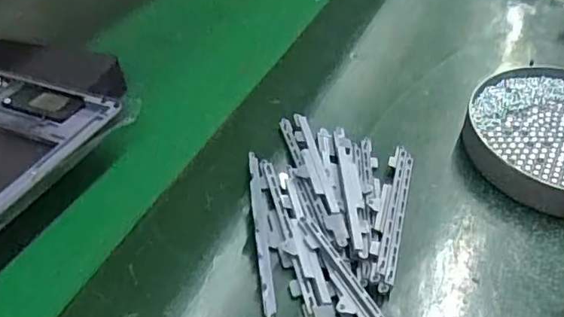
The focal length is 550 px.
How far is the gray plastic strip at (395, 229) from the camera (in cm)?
26.8
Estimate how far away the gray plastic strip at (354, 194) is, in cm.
27.5
